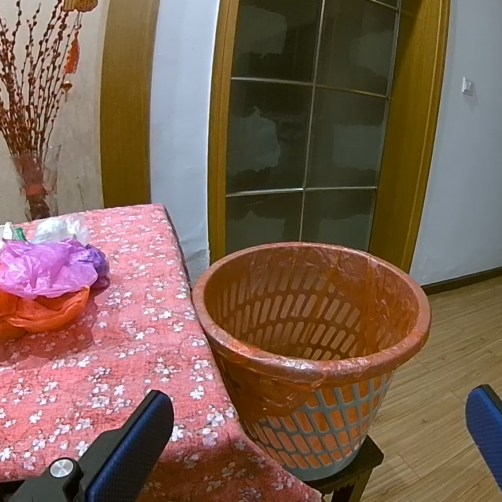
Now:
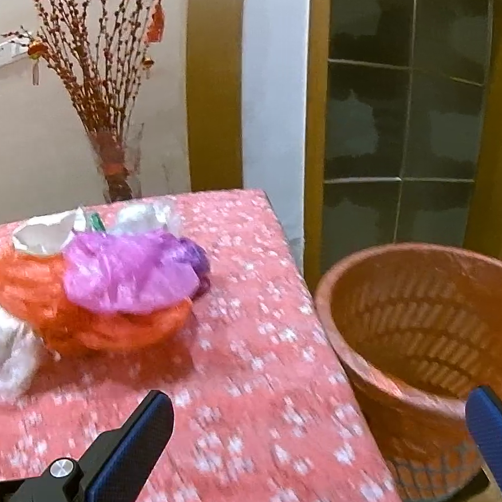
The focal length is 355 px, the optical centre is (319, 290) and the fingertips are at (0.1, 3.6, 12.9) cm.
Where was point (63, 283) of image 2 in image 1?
out of view
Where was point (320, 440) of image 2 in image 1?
[180, 384]
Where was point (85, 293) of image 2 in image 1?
[13, 283]
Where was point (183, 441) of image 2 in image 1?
[83, 390]
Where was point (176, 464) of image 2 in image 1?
[77, 405]
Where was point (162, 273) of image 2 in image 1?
[70, 270]
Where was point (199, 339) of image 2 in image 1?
[98, 321]
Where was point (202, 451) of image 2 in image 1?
[95, 395]
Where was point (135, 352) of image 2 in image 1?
[51, 333]
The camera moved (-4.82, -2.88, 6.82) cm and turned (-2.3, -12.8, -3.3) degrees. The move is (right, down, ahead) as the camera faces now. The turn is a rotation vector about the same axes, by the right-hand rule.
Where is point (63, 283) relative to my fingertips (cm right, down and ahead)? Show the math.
In image 1: out of view, so can't triangulate
Depth ≈ 19.5 cm
Right of the camera ≈ -17.5 cm
Down from the camera ≈ -0.5 cm
From the fingertips = (right, down, depth) - fingertips = (-17.5, -0.5, 19.5) - (0.1, 3.6, 12.9) = (-17.6, -4.1, 6.6) cm
If I closed now, would that point be between the fingertips? no
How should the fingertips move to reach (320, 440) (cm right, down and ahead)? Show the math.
In image 1: (180, 384)
Lens distortion: large, but it mostly cancels out here
Without the rotation = (180, 384) rotated by (2.3, 12.8, 3.3) degrees = (262, 358)
Parallax in y = 358 - 440 = -82 px
Pixels from centre = 358 - 290 = 68 px
Depth = (focal length * move down - pixels from centre * move ahead) / parallax = (355 * (-2.88) - 68 * 6.82) / (-82) = (-1022.4 - 463.76) / (-82) = -1486.16 / (-82) = 18.1 cm
Right of the camera ≈ 0.1 cm
Down from the camera ≈ 8.1 cm
From the fingertips = (right, down, depth) - fingertips = (0.1, 8.1, 18.1) - (0.1, 3.6, 12.9) = (0.0, 4.5, 5.2) cm
If I closed now, would that point be between the fingertips? no
